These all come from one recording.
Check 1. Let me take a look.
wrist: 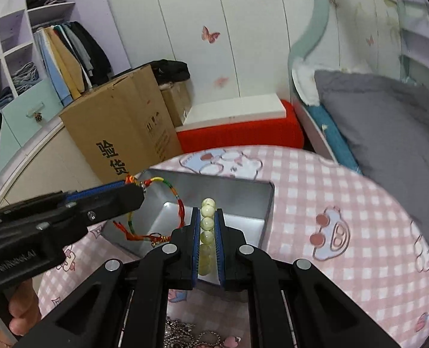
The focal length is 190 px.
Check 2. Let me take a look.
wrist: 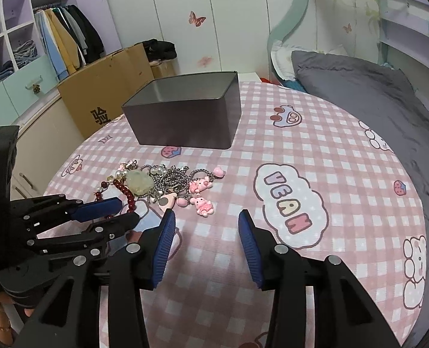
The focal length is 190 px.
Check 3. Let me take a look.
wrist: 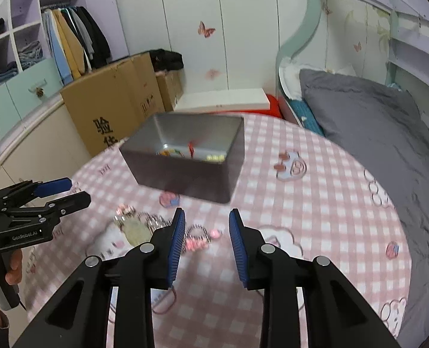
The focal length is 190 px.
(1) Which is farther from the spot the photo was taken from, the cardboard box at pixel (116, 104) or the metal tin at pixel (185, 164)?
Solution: The cardboard box.
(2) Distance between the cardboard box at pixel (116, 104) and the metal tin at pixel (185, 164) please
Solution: 734 millimeters.
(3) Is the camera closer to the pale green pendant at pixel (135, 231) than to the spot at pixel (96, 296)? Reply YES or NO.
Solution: NO.
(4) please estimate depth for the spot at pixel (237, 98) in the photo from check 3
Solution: 1180 millimeters.
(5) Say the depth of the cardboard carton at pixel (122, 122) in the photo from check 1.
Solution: 665 millimeters.
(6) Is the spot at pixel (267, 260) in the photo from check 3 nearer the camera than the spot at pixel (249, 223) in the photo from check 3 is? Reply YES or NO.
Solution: YES.
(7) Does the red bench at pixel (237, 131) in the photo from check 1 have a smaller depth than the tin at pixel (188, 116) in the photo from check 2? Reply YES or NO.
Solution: NO.
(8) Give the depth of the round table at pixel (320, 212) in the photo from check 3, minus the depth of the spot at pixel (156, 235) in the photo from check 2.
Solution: 102 millimeters.
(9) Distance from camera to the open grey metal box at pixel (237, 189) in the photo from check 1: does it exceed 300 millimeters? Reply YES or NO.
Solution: NO.
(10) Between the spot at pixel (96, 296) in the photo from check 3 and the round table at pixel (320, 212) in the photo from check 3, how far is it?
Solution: 222 millimeters.
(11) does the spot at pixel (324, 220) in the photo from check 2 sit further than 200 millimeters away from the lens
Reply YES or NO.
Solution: NO.
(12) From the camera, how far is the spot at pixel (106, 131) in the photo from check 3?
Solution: 827 millimeters.
